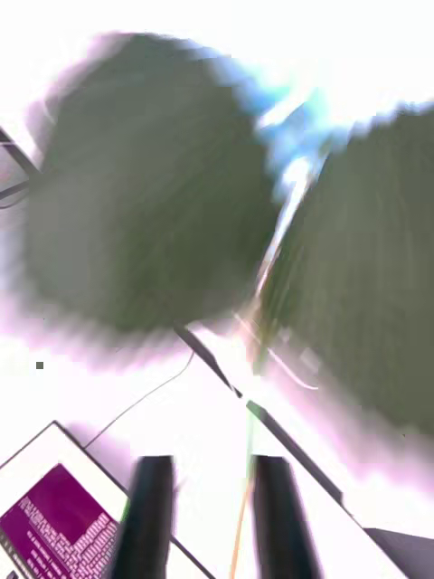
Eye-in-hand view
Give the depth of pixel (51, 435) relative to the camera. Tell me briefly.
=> From the lens, pixel (51, 435) is about 131.3 centimeters away.
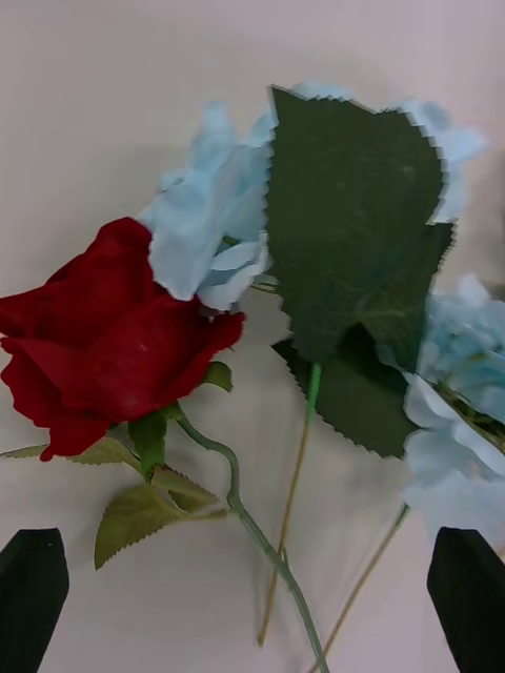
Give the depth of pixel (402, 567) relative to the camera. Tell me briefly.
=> From the lens, pixel (402, 567) is about 30.9 centimeters away.
